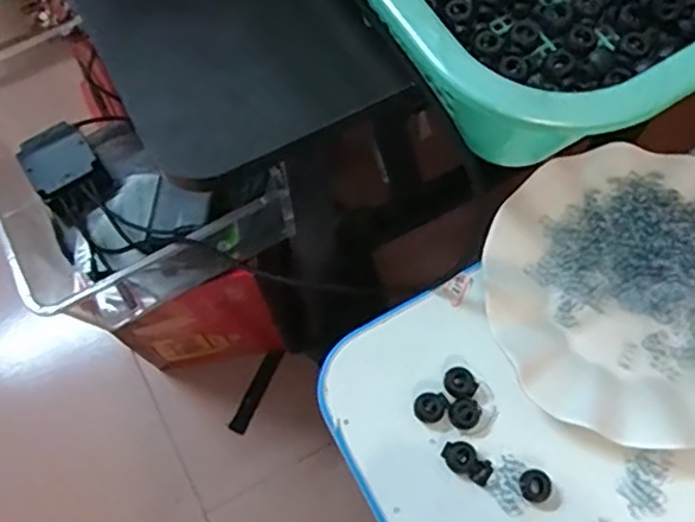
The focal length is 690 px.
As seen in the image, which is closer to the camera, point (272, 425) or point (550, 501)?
point (550, 501)

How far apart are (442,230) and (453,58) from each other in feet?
1.212

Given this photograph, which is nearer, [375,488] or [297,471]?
[375,488]

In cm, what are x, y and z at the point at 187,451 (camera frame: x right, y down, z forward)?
(-24.3, 29.0, 105.5)

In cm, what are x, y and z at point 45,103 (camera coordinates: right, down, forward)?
(-61.4, -31.9, 140.6)

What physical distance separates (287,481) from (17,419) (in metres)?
0.578

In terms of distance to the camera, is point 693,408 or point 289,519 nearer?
point 693,408

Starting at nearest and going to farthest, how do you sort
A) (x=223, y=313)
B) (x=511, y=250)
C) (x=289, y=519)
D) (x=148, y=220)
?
(x=511, y=250), (x=148, y=220), (x=223, y=313), (x=289, y=519)

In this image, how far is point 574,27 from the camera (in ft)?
1.208

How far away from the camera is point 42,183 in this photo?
79.3cm

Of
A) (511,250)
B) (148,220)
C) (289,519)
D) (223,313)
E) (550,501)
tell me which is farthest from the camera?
(289,519)

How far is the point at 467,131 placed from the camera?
34.0 centimetres

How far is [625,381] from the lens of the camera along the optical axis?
406 mm

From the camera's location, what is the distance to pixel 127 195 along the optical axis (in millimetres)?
808

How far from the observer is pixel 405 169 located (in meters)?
0.591

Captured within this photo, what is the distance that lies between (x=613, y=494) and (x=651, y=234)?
15.6 cm

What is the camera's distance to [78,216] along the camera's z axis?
0.823m

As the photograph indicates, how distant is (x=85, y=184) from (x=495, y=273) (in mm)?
526

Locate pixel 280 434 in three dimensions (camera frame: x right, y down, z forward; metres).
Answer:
(-0.102, 0.264, 1.052)

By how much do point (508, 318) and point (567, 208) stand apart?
0.281 ft

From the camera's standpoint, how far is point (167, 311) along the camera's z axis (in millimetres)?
834

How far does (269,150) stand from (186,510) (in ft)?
2.678

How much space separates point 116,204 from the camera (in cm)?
80.2
